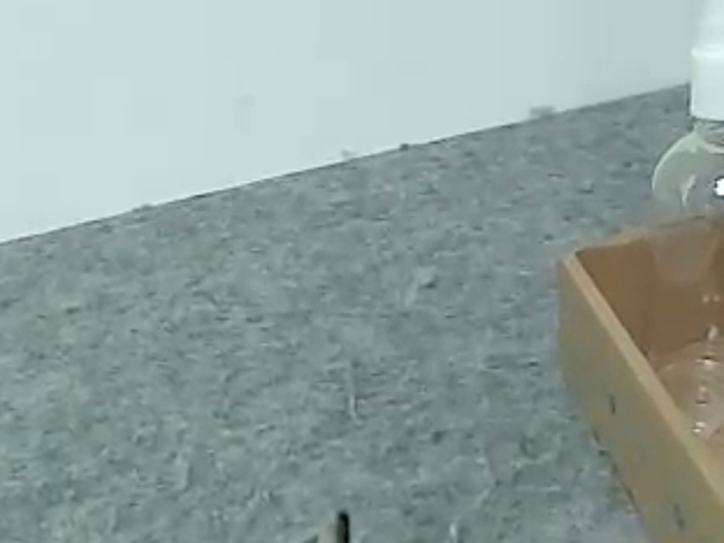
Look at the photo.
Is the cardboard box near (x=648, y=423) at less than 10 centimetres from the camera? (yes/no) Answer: No.
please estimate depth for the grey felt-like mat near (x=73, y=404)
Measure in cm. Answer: 35.4
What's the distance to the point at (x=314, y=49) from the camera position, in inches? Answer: 18.0
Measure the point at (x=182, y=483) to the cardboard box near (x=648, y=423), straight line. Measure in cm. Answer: 14.1
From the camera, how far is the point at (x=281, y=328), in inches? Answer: 14.6
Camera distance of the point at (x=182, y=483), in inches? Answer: 12.4
